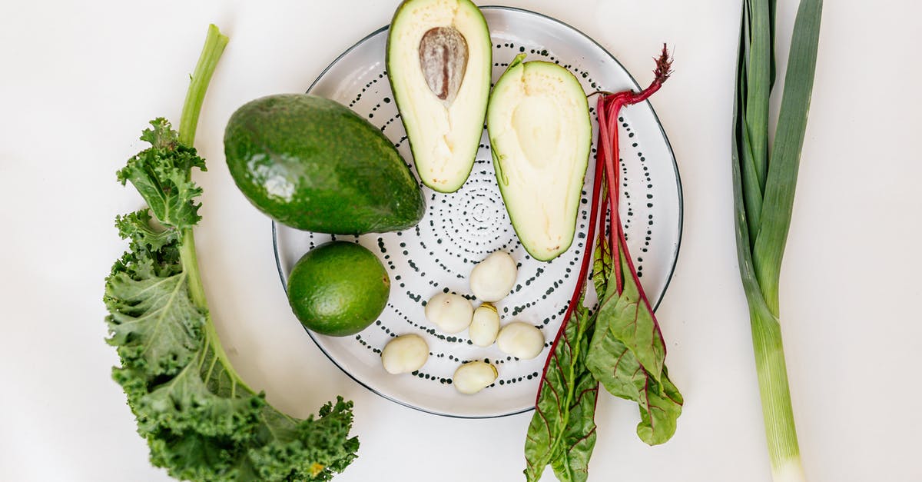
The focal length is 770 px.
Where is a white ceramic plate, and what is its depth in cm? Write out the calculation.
Location: (489, 225)
Endpoints: (375, 391), (608, 54)
Span in the image = sqrt((608 - 375)^2 + (391 - 54)^2) = 410 px
Physical span ≈ 24.7 cm
Depth = focal length * physical span / span in the image = 770 * 24.7 / 410 = 46.4 cm
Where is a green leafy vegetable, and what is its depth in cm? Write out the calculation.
Location: (185, 336)
Endpoints: (141, 137), (240, 477)
Span in the image = sqrt((240 - 141)^2 + (477 - 137)^2) = 354 px
Physical span ≈ 19.2 cm
Depth = focal length * physical span / span in the image = 770 * 19.2 / 354 = 41.8 cm
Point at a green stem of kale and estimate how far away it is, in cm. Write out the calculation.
Location: (190, 141)
Endpoints: (209, 27), (243, 387)
Span in the image = sqrt((243 - 209)^2 + (387 - 27)^2) = 362 px
Physical span ≈ 21.3 cm
Depth = focal length * physical span / span in the image = 770 * 21.3 / 362 = 45.3 cm
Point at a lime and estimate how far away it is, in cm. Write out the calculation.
Location: (338, 288)
Endpoints: (289, 299), (389, 278)
Span in the image = sqrt((389 - 289)^2 + (299 - 278)^2) = 102 px
Physical span ≈ 5.6 cm
Depth = focal length * physical span / span in the image = 770 * 5.6 / 102 = 42.3 cm
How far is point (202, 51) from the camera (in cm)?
46.1
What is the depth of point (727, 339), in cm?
48.2
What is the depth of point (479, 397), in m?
0.465
